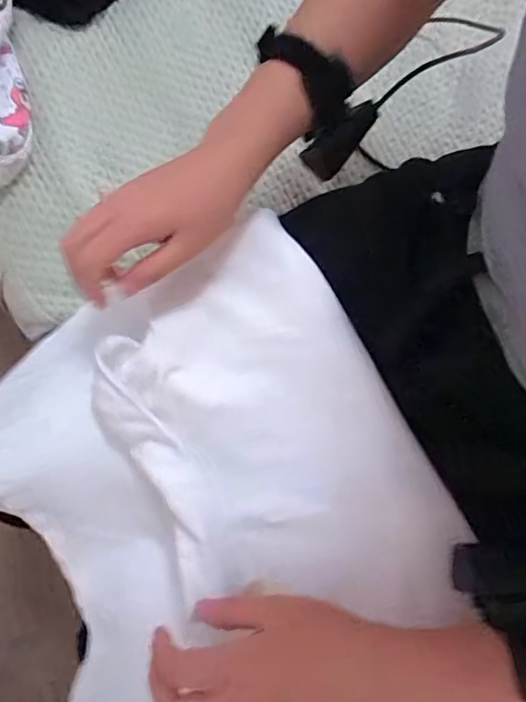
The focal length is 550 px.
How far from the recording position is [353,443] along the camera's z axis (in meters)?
0.425

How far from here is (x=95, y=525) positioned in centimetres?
46.9

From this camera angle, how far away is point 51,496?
1.524 ft

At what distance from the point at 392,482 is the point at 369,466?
0.020m

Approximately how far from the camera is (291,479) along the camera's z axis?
1.376 ft

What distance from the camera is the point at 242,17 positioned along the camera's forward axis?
0.600 meters

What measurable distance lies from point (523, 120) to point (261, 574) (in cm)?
32.4

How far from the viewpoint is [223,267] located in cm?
44.1

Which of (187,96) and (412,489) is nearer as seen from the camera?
(412,489)

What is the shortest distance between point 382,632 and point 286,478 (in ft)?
0.403

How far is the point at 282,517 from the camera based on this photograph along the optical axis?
1.350 feet

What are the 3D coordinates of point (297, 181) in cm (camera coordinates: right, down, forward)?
(3.7, -18.3, 58.0)

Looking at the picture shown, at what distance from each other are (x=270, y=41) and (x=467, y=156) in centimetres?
22.0

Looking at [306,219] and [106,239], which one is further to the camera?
[306,219]

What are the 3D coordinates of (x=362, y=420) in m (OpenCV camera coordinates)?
(0.077, 0.054, 0.430)

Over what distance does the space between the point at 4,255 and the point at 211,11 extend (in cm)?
35.9

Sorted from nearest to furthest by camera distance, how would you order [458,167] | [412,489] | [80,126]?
[412,489] → [458,167] → [80,126]

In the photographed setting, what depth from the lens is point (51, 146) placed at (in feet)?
1.794

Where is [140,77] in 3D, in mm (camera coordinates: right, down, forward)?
(-135, -300, 582)

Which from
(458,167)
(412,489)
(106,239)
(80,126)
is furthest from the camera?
(80,126)

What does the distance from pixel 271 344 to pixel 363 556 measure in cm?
17.0

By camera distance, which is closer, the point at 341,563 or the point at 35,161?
the point at 341,563

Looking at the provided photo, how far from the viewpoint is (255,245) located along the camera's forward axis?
0.442 m
